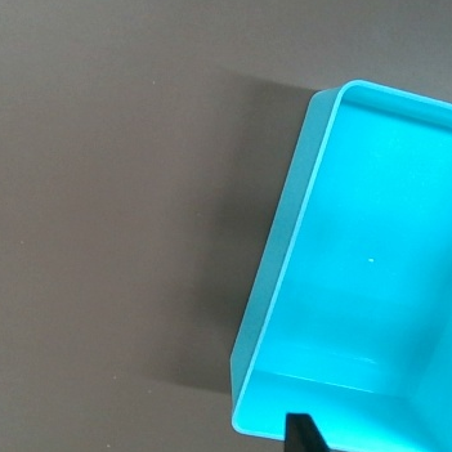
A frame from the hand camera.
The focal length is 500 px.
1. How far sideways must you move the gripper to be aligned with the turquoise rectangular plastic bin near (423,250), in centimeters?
27.0 to the right
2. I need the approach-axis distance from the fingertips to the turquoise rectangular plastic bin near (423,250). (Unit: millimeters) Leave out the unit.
351
